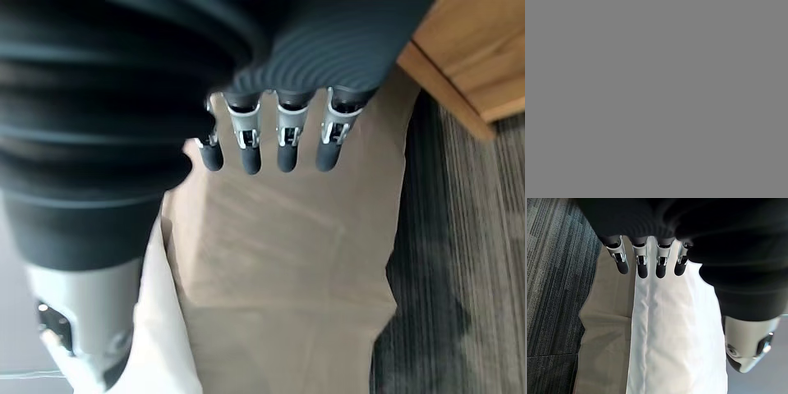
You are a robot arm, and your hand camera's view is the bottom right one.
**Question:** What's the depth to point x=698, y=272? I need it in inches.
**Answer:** Its depth is about 12.5 inches.

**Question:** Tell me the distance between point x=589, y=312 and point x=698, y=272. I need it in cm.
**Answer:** Approximately 31.1 centimeters.

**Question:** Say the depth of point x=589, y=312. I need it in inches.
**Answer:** The camera is 14.1 inches from point x=589, y=312.

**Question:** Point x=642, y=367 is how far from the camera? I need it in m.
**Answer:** Depth: 0.240 meters.

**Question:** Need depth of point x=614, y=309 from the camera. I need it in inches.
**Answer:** It's 12.9 inches away.

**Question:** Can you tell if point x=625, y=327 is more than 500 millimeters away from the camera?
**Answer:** No.

